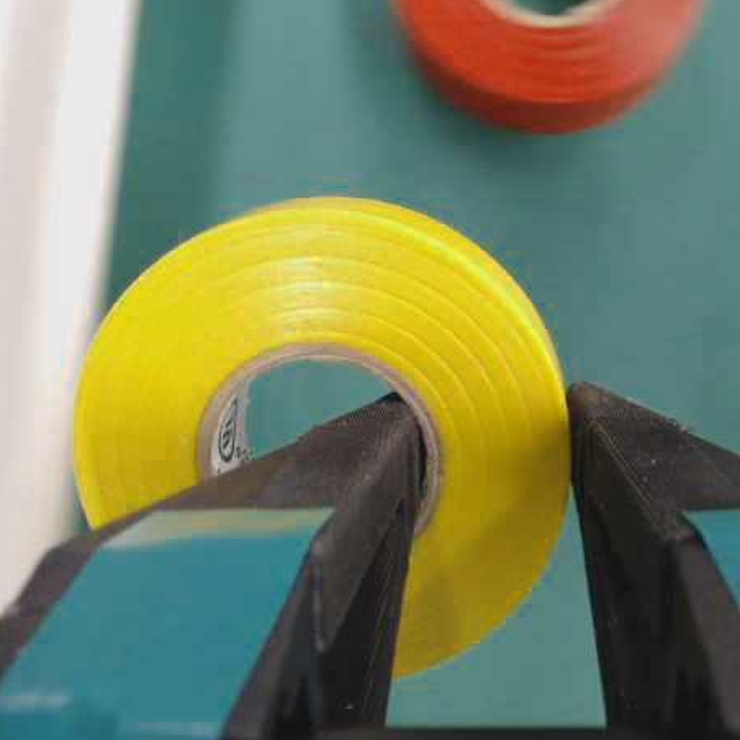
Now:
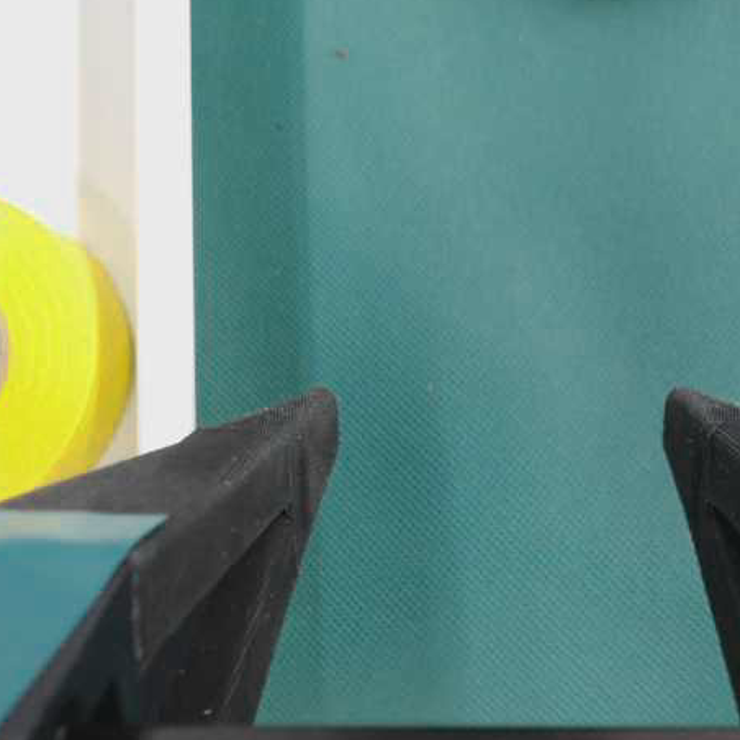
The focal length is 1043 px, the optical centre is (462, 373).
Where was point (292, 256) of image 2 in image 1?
hidden
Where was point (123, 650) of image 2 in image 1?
on the gripper
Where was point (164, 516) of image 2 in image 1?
on the gripper
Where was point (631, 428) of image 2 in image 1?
hidden
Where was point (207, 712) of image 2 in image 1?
on the gripper
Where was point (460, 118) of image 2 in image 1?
hidden
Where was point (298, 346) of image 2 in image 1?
hidden
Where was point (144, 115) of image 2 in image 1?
[61, 225]
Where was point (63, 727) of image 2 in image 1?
on the gripper
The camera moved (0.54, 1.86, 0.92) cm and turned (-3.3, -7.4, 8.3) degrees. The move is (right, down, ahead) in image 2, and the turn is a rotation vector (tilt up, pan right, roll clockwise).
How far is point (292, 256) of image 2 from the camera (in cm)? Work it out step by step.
Match in image 1: hidden, so can't triangulate
Depth by eye ≈ 23.5 cm
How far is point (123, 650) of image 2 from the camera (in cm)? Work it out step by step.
Match in image 1: it moves with the camera, so can't triangulate
Depth by eye ≈ 9.7 cm
